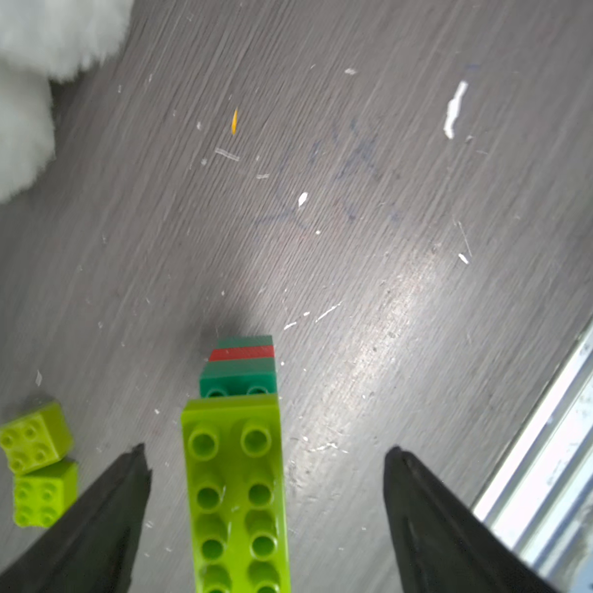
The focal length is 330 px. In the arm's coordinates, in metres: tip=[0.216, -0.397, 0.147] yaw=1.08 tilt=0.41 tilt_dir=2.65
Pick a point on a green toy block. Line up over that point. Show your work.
Green toy block: at (236, 493)
Spot straight below the gripper: (259, 460)
Gap right in the image ~ -0.008 m
Gap up in the image ~ -0.011 m
Image right, in the arm's axes = (cos(yaw), sin(yaw)) = (cos(1.08), sin(1.08)) = (0.471, 0.882)
Image up, in the arm's axes = (-sin(yaw), cos(yaw)) = (-0.882, 0.471)
Move = gap right * image right + gap up * image up = -0.008 * (0.471, 0.882) + (-0.011) * (-0.882, 0.471) = (0.006, -0.012) m
Goal = tip + move = (0.216, -0.397) + (0.006, -0.012) = (0.222, -0.409) m
Distance to move = sqrt(0.006**2 + (-0.012)**2) = 0.013 m
Lined up to begin with (within 0.02 m)? 0.013 < 0.02, so yes
